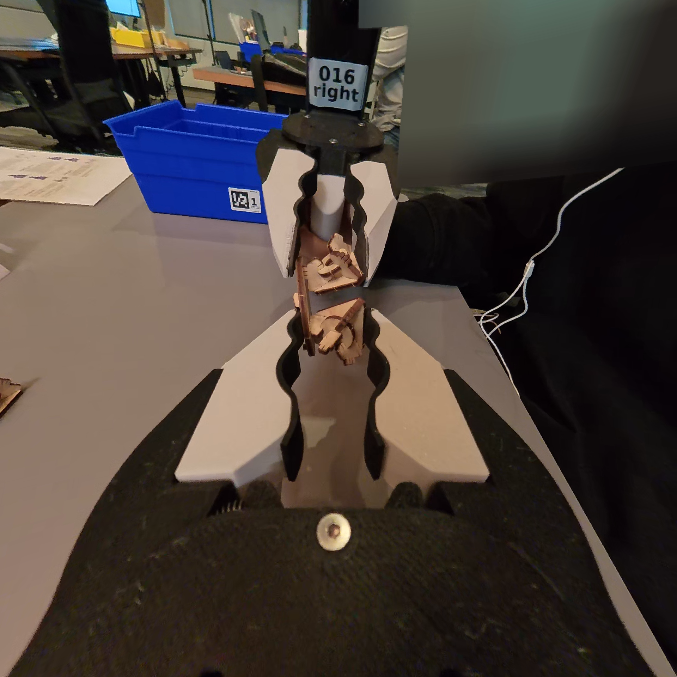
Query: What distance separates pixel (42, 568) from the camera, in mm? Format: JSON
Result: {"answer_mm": 133}
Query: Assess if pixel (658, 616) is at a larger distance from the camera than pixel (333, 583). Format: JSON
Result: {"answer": true}
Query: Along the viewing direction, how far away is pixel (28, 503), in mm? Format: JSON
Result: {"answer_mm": 150}
